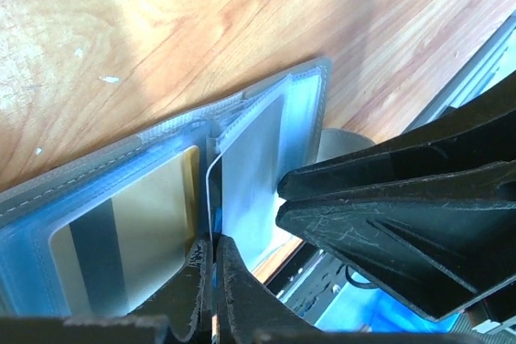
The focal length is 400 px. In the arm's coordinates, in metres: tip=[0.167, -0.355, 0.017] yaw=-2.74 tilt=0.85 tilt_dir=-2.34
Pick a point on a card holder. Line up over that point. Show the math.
Card holder: at (69, 245)
Where the gripper would land: (193, 231)
Error right in the picture ≈ -0.054 m
Error up in the picture ≈ 0.034 m (as if seen from straight overhead; perspective puts the point's pixel below the landing spot)
Picture right, in the arm's axes = (cos(yaw), sin(yaw)) = (cos(-2.74), sin(-2.74)) = (-0.920, -0.391)
Picture up, in the arm's axes = (-sin(yaw), cos(yaw)) = (0.391, -0.920)
Move = error right · picture right + error up · picture up = -0.054 · (-0.920, -0.391) + 0.034 · (0.391, -0.920) = (0.063, -0.010) m
New position = tip + move = (0.167, -0.355) + (0.063, -0.010) = (0.230, -0.365) m
Distance to move = √(0.063² + (-0.010)²) = 0.064 m
Lined up to begin with (within 0.02 m)? 0.064 ≥ 0.02, so no
